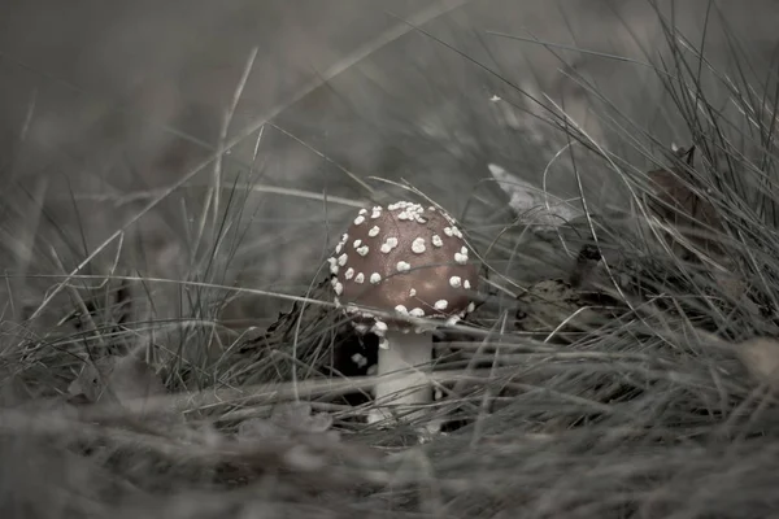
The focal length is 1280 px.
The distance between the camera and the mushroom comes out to 0.484 m.
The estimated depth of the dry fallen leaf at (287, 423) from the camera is 0.436 m.
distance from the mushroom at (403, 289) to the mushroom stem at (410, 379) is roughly 0.046 m
